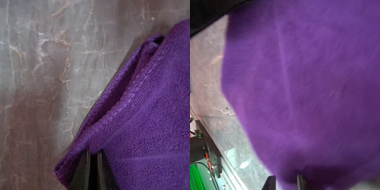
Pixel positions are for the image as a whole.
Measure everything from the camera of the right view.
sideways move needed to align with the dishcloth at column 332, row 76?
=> Right by 1.0 inches.
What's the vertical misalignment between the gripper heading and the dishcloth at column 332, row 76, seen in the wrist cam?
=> Up by 2.8 inches.
